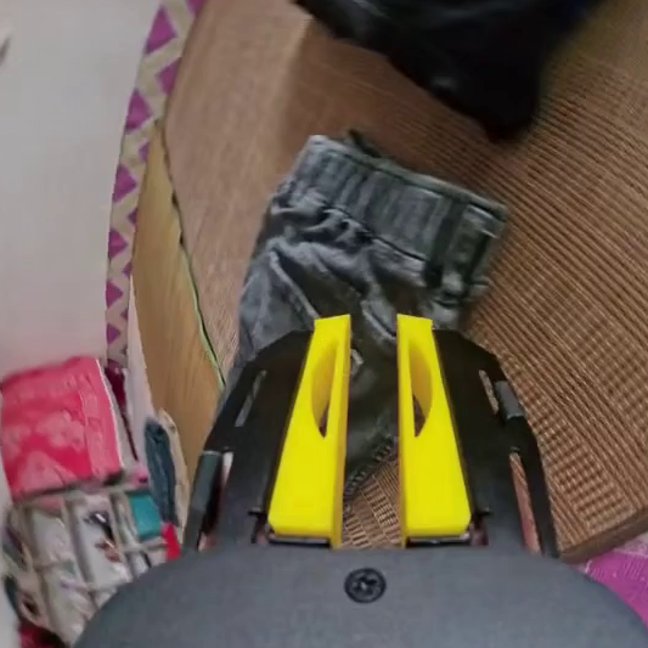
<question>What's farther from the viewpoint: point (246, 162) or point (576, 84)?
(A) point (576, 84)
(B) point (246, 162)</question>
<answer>(B) point (246, 162)</answer>
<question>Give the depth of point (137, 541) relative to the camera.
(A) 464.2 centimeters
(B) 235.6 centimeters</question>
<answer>(B) 235.6 centimeters</answer>
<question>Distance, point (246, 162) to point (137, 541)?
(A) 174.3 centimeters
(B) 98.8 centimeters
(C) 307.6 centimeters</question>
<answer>(C) 307.6 centimeters</answer>
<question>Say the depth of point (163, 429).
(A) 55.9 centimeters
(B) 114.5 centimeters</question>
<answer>(B) 114.5 centimeters</answer>
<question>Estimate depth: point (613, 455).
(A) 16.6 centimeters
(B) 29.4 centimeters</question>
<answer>(A) 16.6 centimeters</answer>
